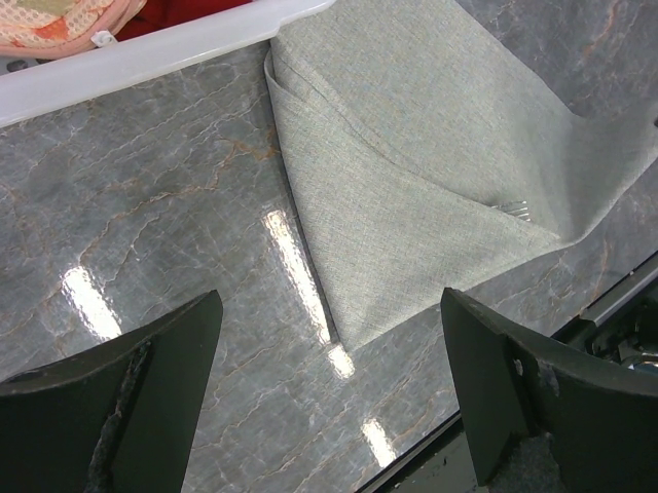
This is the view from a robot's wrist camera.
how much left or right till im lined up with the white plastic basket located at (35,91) 11.6 cm to the left
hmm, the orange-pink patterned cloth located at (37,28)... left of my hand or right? left
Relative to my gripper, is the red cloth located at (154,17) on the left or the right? left
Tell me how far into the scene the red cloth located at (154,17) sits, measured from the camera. around 23.9 cm
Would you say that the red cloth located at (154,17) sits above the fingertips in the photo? yes
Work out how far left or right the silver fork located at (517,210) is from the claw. 19.2 cm to the right
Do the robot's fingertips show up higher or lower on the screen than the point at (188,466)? higher
